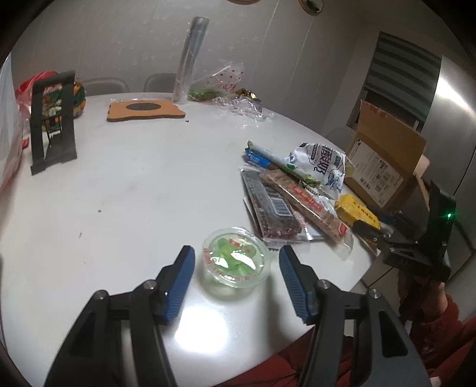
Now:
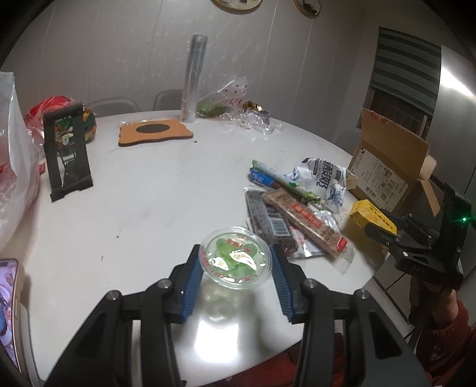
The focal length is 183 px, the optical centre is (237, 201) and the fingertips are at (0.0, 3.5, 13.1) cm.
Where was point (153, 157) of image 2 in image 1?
[142, 133]
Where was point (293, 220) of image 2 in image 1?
[293, 201]
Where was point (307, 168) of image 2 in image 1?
[305, 152]
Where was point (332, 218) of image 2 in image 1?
[330, 204]
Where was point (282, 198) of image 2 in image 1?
[281, 178]
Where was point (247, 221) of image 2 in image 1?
[244, 200]
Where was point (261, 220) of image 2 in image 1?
[261, 198]
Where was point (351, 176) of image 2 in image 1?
[349, 163]
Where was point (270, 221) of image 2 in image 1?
[271, 201]
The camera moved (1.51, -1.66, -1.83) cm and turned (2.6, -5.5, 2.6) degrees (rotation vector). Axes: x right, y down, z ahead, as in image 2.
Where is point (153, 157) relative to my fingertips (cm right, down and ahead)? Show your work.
Match in image 1: (142, 133)
Lens distortion: too large to triangulate
Depth by eye ≈ 30.8 cm
Right of the camera ≈ -15.8 cm
Down from the camera ≈ -8.2 cm
From the fingertips = (right, down, depth) − fingertips = (-15.8, -8.2, 30.8) − (0.0, 3.5, 13.1) = (-15.8, -11.7, 17.7) cm
Between the fingers? no
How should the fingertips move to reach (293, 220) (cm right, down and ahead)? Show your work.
Match in image 1: (293, 201)
Lens distortion: small
Corrected for the turn = (293, 201) rotated by (-2.6, 5.5, -2.6) degrees = (313, 206)
Parallax in x = 313 − 293 = 20 px
Pixels from centre = 313 − 237 = 76 px
Depth = (focal length × move right − pixels from centre × move ahead) ÷ parallax = (183 × 1.51 − 76 × (-1.83)) ÷ 20 = (276.33 − (-139.08)) ÷ 20 = 415.41 ÷ 20 = 20.8 cm
Right of the camera ≈ 6.5 cm
Down from the camera ≈ 2.3 cm
From the fingertips = (right, down, depth) − fingertips = (6.5, 2.3, 20.8) − (0.0, 3.5, 13.1) = (6.5, -1.2, 7.7) cm
Between the fingers? no
